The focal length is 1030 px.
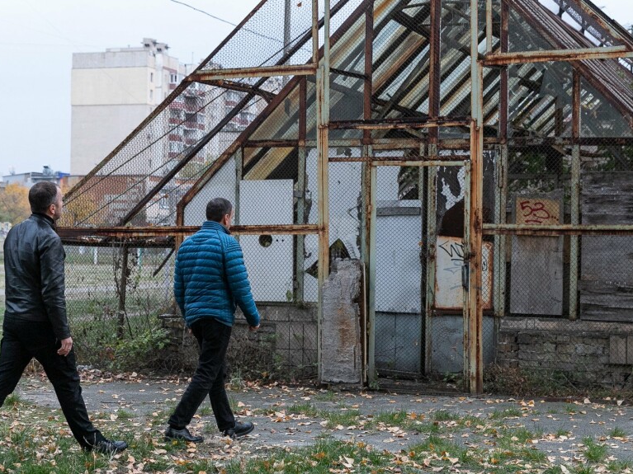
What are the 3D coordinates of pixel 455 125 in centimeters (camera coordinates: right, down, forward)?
(147, -118, 1085)

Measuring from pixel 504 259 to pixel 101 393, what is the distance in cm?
461

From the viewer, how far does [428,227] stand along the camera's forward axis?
11.9 metres

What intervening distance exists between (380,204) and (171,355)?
10.0ft

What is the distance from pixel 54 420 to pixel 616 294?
19.4 ft

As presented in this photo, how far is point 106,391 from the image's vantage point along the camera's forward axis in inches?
425

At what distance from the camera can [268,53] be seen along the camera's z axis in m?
11.9

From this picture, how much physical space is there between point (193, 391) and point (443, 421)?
2.53 meters

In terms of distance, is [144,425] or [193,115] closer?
[144,425]

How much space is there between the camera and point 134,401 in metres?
10.0

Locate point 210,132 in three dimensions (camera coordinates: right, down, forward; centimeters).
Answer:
(-131, -129, 1259)

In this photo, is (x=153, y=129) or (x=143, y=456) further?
(x=153, y=129)

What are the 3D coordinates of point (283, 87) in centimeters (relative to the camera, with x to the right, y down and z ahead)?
(-39, -177, 1216)

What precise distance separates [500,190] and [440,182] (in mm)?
769

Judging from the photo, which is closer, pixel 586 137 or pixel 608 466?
pixel 608 466

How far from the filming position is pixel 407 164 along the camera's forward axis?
1107cm

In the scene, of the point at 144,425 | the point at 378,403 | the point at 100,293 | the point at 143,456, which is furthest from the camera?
the point at 100,293

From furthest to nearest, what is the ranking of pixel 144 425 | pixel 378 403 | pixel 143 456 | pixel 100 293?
1. pixel 100 293
2. pixel 378 403
3. pixel 144 425
4. pixel 143 456

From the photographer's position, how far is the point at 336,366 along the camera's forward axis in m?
11.0

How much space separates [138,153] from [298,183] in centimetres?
211

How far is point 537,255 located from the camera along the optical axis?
1133 cm

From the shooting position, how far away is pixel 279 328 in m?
11.9

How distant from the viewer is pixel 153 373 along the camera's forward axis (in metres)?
12.0
